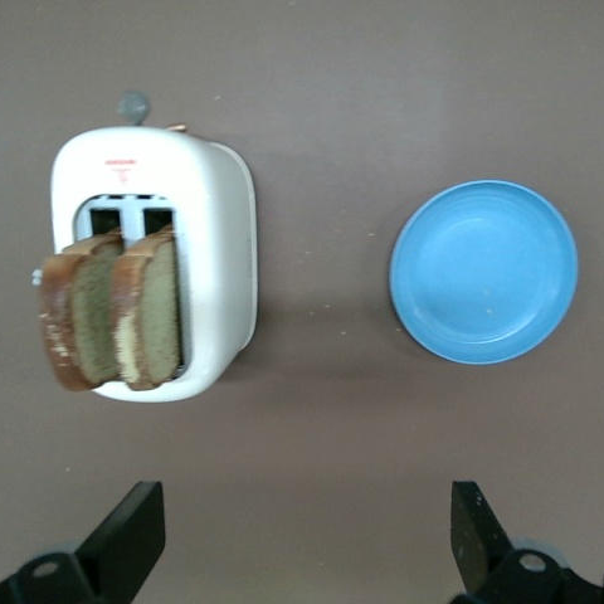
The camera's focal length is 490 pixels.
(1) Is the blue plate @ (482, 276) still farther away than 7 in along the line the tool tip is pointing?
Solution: Yep.
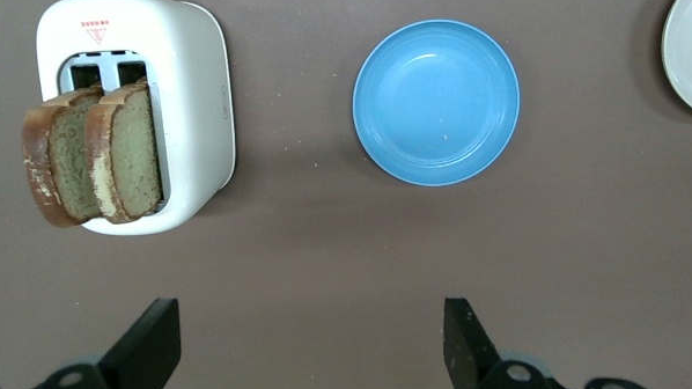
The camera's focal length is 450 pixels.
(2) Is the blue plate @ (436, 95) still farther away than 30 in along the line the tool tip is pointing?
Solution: Nope.
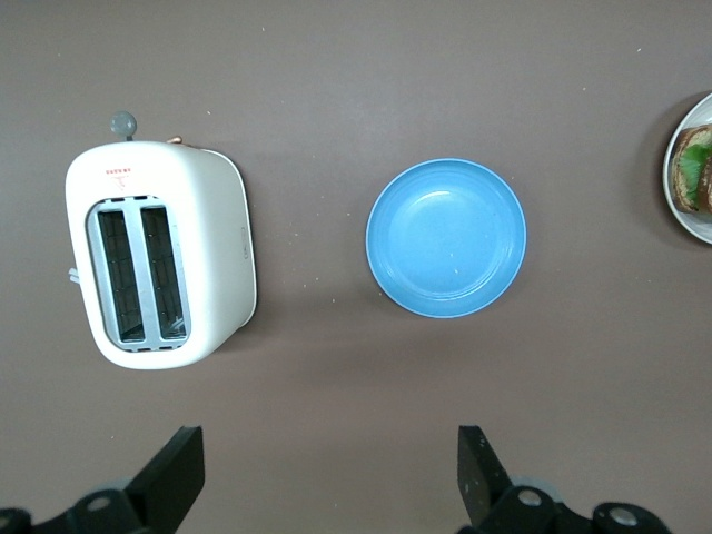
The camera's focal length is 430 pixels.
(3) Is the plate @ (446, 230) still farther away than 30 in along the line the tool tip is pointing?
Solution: Nope.
